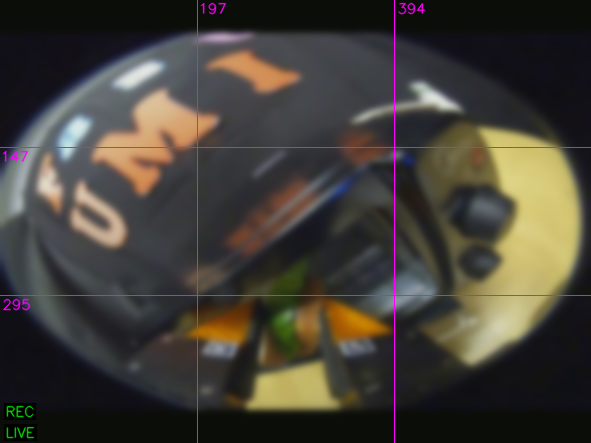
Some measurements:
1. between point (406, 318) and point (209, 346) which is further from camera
Point (406, 318).
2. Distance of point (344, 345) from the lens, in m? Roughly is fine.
About 0.07 m.
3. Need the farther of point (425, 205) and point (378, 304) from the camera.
Point (378, 304).
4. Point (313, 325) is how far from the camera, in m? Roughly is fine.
About 0.11 m.
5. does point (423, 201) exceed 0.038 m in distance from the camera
Yes.
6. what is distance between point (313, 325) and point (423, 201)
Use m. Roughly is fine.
About 0.10 m.
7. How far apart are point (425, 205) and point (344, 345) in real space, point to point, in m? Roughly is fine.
About 0.09 m.
